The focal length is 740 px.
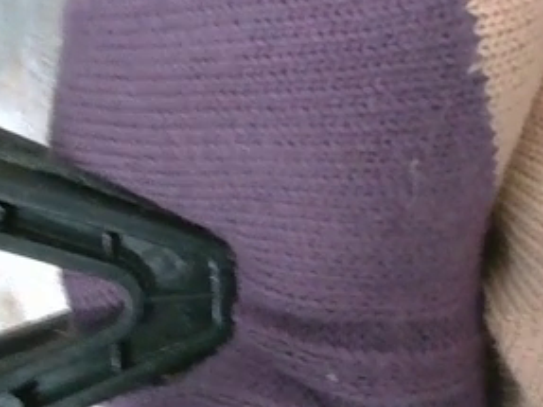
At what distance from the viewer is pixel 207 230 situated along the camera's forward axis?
95 mm

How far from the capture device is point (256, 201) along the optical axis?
87 mm

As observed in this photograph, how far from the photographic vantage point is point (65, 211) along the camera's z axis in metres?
0.093

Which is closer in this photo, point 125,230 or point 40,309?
point 125,230

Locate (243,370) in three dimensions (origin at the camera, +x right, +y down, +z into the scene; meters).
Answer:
(-0.003, 0.021, 0.093)

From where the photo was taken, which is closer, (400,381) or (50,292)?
(400,381)

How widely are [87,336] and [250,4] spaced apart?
4.7cm

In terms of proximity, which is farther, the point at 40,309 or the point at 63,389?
the point at 40,309

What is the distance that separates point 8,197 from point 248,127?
0.100ft

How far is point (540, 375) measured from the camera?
0.087 meters

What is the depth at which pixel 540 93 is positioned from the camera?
0.284 feet

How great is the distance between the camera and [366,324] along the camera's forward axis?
0.084 m

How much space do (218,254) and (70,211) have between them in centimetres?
1.9

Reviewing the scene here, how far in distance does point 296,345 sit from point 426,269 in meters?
0.018

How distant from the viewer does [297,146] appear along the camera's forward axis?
0.082 m

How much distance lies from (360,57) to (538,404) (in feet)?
0.158

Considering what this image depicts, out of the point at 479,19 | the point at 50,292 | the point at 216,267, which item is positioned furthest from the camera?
the point at 50,292

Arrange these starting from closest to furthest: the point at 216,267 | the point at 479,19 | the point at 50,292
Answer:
the point at 479,19 → the point at 216,267 → the point at 50,292

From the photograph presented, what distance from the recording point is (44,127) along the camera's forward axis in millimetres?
207

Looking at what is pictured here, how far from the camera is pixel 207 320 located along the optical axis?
9.6cm

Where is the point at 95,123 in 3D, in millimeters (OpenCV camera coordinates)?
(-23, -10, 98)

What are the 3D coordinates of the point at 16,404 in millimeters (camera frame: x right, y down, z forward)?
(-32, 25, 97)
